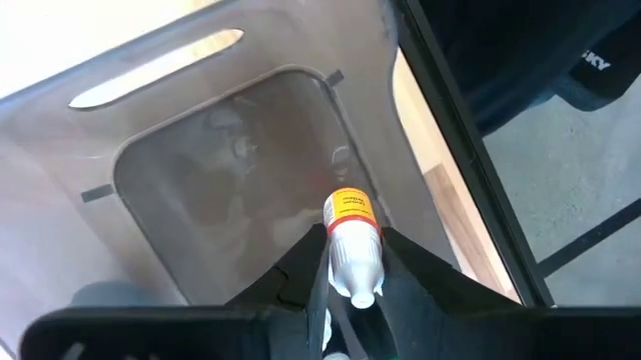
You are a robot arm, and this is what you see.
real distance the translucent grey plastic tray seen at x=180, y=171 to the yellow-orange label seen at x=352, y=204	10.0 cm.
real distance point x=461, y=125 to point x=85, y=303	22.6 cm.
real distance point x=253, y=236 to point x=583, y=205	137.1 cm.
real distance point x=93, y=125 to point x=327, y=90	11.6 cm.
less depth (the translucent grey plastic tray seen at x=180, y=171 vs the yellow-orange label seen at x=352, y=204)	The yellow-orange label.
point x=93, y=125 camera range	15.5 cm.
